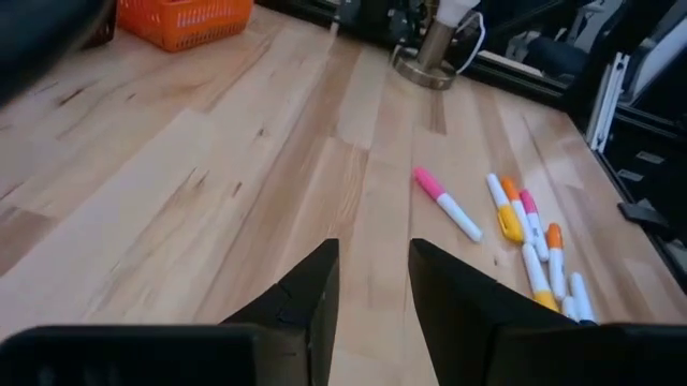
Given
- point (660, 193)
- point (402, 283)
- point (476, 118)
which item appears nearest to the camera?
point (402, 283)

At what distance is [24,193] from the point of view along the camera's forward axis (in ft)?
0.70

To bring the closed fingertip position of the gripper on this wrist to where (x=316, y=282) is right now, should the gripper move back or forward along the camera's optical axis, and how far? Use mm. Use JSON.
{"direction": "back", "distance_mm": 35}

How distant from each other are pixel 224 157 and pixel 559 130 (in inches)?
19.32

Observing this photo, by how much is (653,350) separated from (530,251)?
286 millimetres

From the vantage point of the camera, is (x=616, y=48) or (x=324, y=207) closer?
(x=324, y=207)

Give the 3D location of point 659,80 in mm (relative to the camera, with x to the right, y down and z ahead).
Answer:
(2125, -781, 2330)

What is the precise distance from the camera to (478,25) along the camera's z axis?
0.54 metres

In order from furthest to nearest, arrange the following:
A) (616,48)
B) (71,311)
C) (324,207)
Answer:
(616,48) > (324,207) > (71,311)

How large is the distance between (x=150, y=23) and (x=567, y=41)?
304.0 centimetres

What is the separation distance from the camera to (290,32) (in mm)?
506

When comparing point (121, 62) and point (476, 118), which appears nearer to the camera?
point (121, 62)

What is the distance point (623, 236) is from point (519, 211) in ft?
0.45

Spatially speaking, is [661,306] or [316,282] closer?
[316,282]

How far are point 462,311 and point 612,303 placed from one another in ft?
0.98

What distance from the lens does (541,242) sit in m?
0.30

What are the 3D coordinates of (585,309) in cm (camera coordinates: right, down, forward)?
(18.1, 8.5, 25.9)

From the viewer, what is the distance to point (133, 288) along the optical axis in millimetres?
191

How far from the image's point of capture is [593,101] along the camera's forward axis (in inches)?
21.40

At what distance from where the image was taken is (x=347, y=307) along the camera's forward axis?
0.22 m

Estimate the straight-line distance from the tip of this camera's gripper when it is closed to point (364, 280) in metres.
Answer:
0.13

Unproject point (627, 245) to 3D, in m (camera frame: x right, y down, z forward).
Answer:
(0.290, 0.050, 0.354)

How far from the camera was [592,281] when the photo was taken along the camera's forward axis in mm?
298

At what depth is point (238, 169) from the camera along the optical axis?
28.0 centimetres

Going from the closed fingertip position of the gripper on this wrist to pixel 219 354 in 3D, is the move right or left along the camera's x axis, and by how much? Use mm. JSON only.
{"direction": "left", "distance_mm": 23}

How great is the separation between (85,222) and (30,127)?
106 millimetres

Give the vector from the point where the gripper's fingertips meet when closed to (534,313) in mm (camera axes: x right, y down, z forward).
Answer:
(24, 2, -47)
